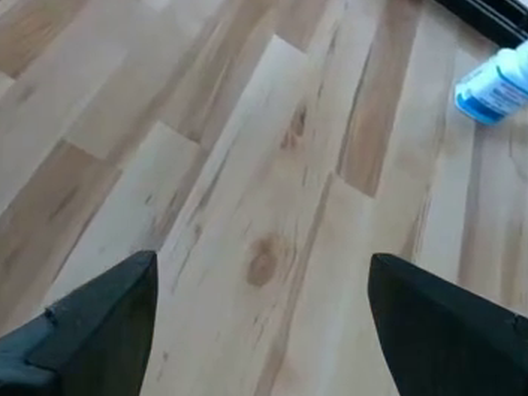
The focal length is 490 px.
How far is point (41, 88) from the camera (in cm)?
31.2
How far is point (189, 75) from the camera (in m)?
0.365
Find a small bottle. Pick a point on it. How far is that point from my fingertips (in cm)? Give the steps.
Where the fingertips would meet: at (273, 277), depth ≈ 11.0 cm
Small bottle: at (503, 84), depth ≈ 44.1 cm
Ahead = object depth - fingertip depth = 44.1 - 11.0 = 33.1 cm
Right of the fingertips ≈ 24.1 cm
Down from the fingertips ≈ -11.8 cm
Straight-line distance = √(ahead² + right² + down²) = √(33.1² + 24.1² + (-11.8)²) = 42.6 cm
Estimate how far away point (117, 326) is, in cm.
7.6
